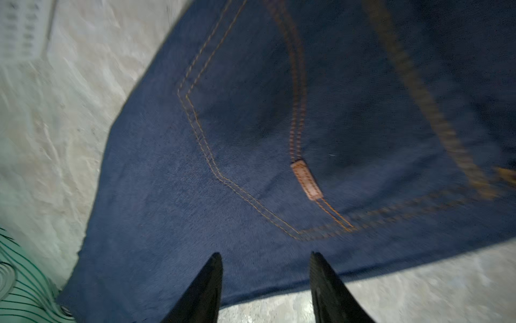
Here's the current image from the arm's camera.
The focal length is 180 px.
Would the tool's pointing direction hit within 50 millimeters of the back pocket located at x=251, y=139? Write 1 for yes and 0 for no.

1

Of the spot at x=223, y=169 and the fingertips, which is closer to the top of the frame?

the spot at x=223, y=169

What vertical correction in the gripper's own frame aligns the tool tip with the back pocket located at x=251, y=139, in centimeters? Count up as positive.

3.7

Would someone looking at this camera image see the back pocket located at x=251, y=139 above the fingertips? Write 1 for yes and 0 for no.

1

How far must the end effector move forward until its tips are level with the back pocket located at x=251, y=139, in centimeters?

7.5

